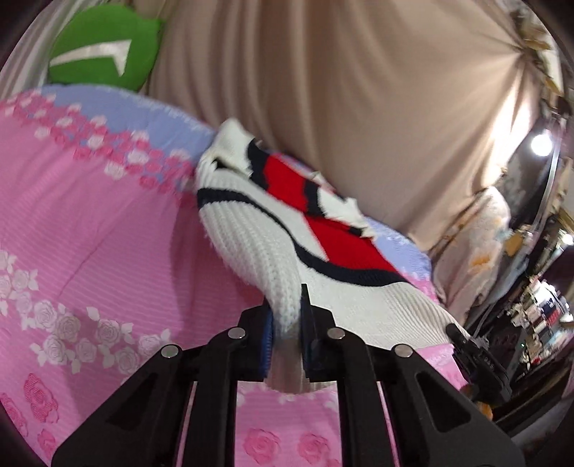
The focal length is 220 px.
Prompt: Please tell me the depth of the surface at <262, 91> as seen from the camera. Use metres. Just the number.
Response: 0.501

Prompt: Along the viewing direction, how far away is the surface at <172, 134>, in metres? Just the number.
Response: 0.338

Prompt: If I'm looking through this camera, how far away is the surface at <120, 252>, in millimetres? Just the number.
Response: 169

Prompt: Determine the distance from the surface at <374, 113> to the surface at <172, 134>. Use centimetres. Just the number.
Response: 48.5

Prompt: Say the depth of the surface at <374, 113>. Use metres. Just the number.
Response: 0.489

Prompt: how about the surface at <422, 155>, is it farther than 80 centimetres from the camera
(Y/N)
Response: N.

